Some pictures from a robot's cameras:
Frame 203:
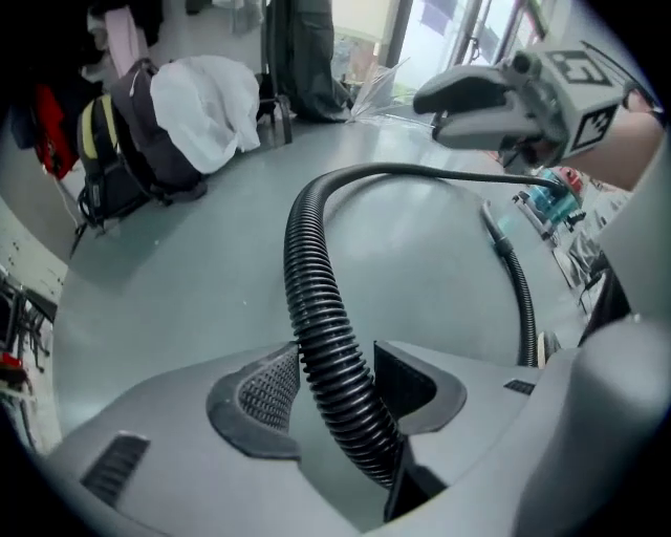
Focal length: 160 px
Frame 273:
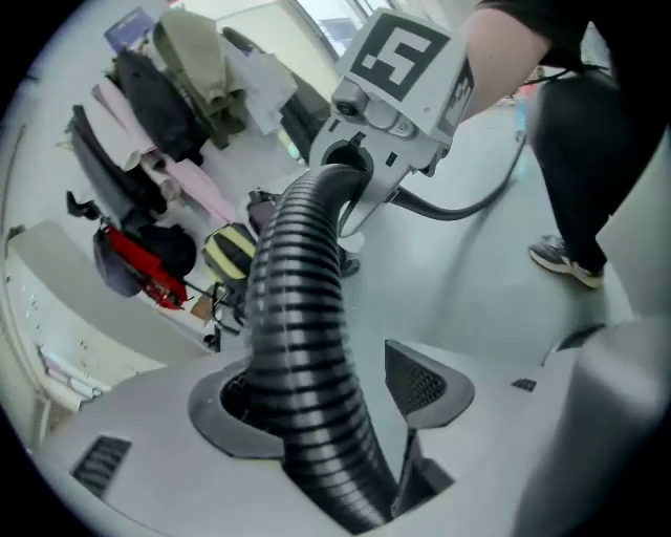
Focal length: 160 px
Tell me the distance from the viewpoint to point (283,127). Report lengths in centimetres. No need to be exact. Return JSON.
{"value_cm": 70}
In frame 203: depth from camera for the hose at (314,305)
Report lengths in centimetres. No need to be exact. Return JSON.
{"value_cm": 11}
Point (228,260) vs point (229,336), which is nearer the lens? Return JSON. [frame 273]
{"value": "point (228,260)"}
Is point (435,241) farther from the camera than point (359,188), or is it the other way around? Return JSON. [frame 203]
{"value": "point (359,188)"}
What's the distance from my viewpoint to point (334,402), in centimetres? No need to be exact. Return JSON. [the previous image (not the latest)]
{"value_cm": 8}
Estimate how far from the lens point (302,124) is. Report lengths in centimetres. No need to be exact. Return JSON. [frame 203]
{"value_cm": 69}
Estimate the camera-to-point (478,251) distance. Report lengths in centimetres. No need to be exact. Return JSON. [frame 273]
{"value_cm": 43}
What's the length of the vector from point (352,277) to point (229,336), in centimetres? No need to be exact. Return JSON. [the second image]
{"value_cm": 80}
